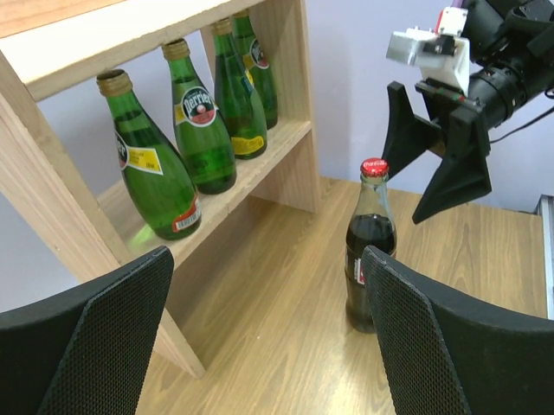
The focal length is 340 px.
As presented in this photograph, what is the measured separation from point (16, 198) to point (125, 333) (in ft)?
1.19

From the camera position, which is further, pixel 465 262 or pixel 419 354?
pixel 465 262

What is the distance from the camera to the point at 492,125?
0.33m

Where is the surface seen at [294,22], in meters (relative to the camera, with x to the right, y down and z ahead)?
(0.022, -0.271, 0.483)

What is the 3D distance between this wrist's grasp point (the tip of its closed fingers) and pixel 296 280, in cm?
46.1

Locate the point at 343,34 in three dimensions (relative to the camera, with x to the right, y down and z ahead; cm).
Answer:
(12.2, -33.9, 64.2)

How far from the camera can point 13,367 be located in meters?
0.06

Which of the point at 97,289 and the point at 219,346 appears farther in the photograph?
the point at 219,346

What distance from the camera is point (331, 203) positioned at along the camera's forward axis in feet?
2.42

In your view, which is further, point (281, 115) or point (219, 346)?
point (281, 115)

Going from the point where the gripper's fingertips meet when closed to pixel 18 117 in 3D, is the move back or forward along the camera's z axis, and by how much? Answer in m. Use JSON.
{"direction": "forward", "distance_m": 0.070}

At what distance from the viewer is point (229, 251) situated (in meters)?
0.67

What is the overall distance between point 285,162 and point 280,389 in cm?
40.1

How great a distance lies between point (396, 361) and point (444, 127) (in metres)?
0.30

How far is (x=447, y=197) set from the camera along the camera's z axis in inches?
13.39

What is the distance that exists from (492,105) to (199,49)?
0.55m

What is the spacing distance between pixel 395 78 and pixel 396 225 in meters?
0.28

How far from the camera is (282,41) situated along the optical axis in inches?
20.05

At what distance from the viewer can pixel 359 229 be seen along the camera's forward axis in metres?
0.39

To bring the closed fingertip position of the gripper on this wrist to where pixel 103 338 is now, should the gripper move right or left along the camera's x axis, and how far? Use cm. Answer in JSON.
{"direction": "left", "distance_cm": 4.2}

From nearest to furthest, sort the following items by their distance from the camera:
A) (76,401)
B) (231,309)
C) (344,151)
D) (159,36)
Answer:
(76,401) → (159,36) → (231,309) → (344,151)

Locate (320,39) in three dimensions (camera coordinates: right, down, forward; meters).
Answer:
(0.082, -0.342, 0.667)

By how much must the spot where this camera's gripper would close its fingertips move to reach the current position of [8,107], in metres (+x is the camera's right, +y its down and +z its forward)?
(-0.170, -0.086, 0.068)

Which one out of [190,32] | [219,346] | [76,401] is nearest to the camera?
[76,401]

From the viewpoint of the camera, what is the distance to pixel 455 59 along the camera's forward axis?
0.29m

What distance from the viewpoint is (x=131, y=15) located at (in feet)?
1.15

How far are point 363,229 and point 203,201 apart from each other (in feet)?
0.68
